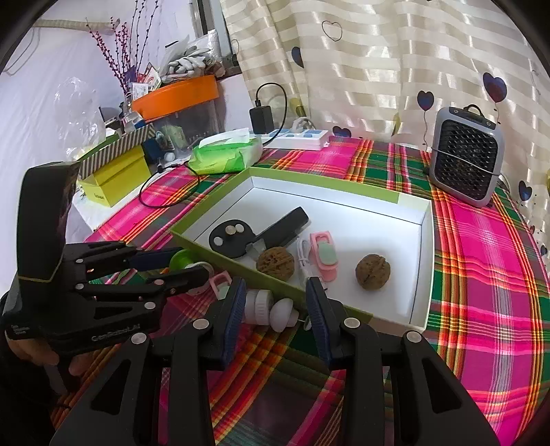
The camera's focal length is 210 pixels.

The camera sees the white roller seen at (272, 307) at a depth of 15 centimeters.
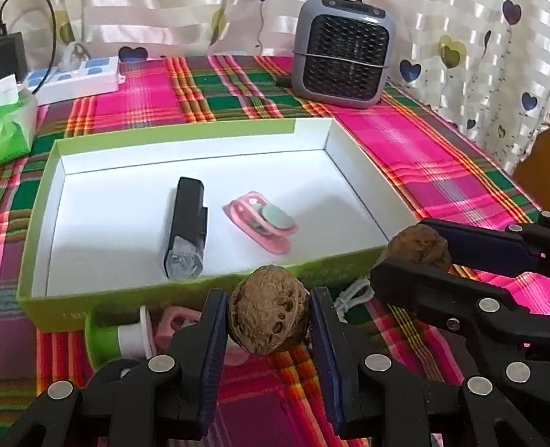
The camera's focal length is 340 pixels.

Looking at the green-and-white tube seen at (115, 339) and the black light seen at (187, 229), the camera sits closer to the green-and-white tube.
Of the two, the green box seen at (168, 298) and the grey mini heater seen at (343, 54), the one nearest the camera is the green box.
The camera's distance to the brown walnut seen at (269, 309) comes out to 11 centimeters.
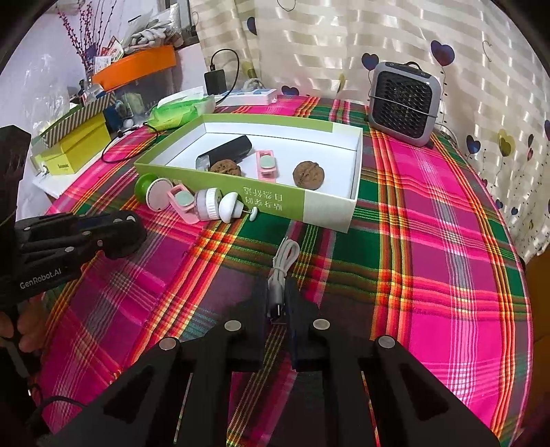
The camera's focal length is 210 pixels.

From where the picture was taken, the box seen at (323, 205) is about 15 centimeters away.
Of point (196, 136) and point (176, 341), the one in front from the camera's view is point (176, 341).
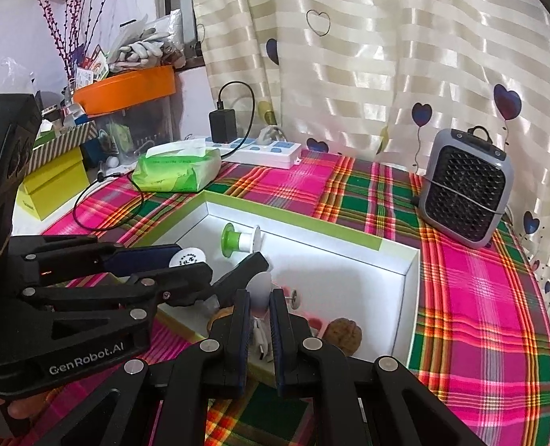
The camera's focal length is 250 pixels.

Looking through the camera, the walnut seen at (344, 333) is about 15 centimeters away.
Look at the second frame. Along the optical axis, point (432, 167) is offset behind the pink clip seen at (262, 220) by 12 centimeters.
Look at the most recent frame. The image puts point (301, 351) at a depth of 7 centimeters.
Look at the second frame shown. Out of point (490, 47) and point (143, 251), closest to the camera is point (143, 251).
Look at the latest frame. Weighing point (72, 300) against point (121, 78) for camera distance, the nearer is point (72, 300).
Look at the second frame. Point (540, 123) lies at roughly 70 centimeters from the camera.
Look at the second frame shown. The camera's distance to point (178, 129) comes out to 25 centimeters.
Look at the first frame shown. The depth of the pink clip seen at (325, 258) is 17 centimeters.
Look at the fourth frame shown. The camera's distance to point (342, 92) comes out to 39 centimeters.
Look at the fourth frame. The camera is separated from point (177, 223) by 25 centimeters.
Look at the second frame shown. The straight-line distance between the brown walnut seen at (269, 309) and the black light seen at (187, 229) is 10 centimeters.
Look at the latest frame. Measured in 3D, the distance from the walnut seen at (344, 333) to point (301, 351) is 9 centimeters.
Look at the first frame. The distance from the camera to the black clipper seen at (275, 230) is 20 centimeters.
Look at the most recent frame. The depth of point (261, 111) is 47 centimeters.
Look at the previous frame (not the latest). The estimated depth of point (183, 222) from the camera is 18 centimeters.
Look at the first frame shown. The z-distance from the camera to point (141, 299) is 11 centimeters.
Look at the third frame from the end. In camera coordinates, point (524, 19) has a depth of 55 centimeters.
